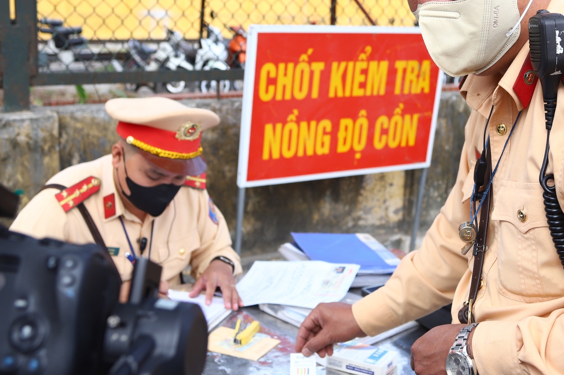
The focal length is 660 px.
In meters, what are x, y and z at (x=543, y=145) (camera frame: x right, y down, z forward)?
(0.48, -0.08, 1.17)

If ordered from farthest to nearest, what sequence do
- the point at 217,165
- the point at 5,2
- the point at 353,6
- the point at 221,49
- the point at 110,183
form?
1. the point at 221,49
2. the point at 353,6
3. the point at 217,165
4. the point at 5,2
5. the point at 110,183

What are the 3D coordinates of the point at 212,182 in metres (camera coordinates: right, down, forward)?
(-0.39, -0.03, 3.82)

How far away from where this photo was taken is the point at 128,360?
74cm

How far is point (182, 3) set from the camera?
9871 mm

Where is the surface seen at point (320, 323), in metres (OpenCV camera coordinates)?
(0.11, 0.37, 1.80)

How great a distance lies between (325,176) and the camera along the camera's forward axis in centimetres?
381

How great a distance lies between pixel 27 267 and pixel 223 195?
3118 millimetres

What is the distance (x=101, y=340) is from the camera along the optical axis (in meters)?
0.80

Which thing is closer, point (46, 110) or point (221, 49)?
point (46, 110)

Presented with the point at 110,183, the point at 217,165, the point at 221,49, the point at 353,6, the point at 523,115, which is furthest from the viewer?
the point at 221,49

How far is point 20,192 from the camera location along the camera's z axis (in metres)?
3.13

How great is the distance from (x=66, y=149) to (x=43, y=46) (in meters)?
0.71

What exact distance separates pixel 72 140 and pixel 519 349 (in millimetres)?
2797

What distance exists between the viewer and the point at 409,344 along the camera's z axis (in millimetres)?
2122

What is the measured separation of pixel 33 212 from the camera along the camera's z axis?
2414mm

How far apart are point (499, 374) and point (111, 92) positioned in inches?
159

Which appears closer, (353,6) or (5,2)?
(5,2)

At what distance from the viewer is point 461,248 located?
1.57 metres

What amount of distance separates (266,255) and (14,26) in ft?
6.19

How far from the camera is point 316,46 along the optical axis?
11.5ft

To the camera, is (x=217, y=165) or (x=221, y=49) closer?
(x=217, y=165)

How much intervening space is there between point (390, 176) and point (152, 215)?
2193 millimetres
